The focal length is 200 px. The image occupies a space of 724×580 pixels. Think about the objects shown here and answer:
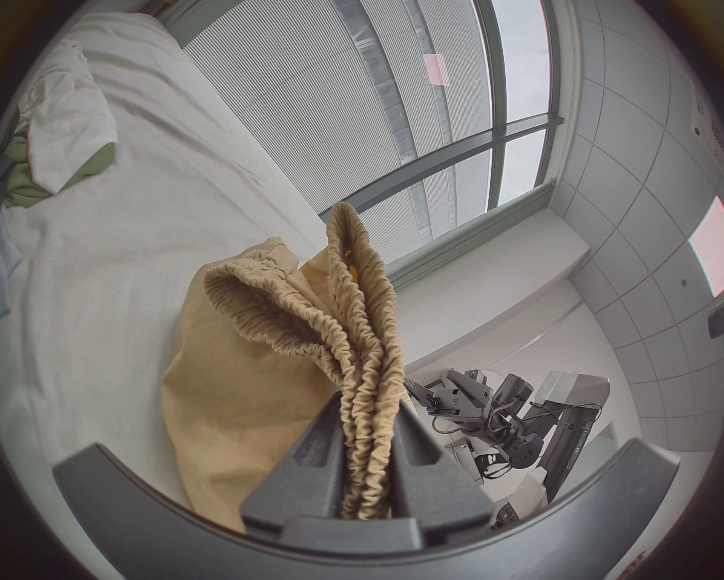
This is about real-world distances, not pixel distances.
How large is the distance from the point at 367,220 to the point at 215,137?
1.138 meters

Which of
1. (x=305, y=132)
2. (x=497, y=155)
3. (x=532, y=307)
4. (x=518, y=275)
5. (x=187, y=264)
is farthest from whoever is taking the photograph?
(x=532, y=307)

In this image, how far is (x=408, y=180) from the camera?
1.231 meters

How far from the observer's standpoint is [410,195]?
1.371 metres

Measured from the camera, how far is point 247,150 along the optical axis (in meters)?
0.545

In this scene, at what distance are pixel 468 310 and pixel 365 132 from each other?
175.9cm

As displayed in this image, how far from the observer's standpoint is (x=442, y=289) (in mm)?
1956

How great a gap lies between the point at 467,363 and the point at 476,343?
0.264m

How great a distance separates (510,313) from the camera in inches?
74.69

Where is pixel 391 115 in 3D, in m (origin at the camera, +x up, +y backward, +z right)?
(1.068, -0.940, 0.187)

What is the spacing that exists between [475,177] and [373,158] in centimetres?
97.3

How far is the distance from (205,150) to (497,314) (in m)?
2.268

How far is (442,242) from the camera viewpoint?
1.752 m

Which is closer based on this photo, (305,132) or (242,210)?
(242,210)

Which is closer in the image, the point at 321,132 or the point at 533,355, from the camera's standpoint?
the point at 321,132

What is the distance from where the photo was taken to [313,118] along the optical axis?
0.834m

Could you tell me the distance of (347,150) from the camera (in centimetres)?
105.4

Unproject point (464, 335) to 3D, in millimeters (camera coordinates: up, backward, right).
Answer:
(-447, -1755, 1005)

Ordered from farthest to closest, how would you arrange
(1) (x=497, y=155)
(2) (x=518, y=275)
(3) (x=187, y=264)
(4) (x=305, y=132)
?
(2) (x=518, y=275)
(1) (x=497, y=155)
(4) (x=305, y=132)
(3) (x=187, y=264)

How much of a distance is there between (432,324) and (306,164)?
173.8 centimetres

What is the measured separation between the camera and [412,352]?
1856 millimetres

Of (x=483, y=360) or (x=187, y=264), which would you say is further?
(x=483, y=360)

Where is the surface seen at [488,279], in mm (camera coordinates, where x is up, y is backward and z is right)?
(107, -1829, 1337)
